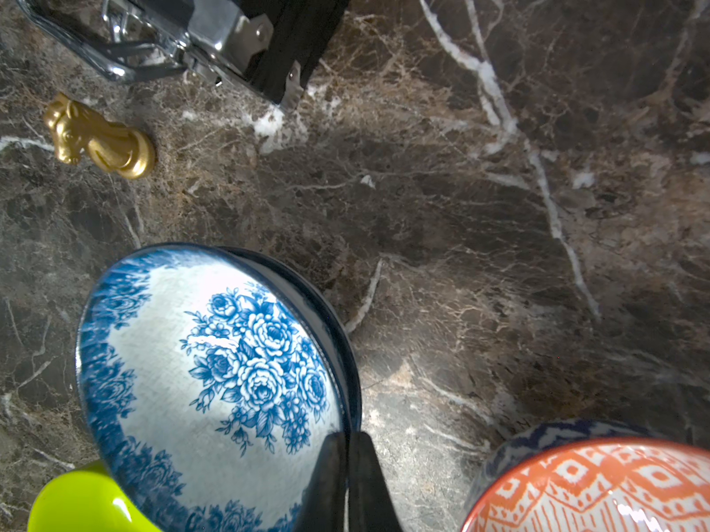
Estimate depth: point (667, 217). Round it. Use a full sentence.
The range from the camera to point (667, 217) is 14 cm.
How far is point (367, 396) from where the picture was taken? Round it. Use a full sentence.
Along the camera's viewing axis, point (367, 396) is 17 cm out.
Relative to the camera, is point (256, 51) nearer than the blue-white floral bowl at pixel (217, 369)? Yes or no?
yes
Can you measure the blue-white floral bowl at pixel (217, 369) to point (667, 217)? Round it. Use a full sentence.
The distance of the blue-white floral bowl at pixel (217, 369) from point (667, 217) is about 22 cm.
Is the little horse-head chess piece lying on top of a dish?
No, it's on the surface
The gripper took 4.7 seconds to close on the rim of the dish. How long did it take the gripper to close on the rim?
4.7 seconds
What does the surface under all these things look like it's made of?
Dark veined marble or stone
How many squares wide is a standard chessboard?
Eight squares
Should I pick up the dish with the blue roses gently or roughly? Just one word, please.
Gently
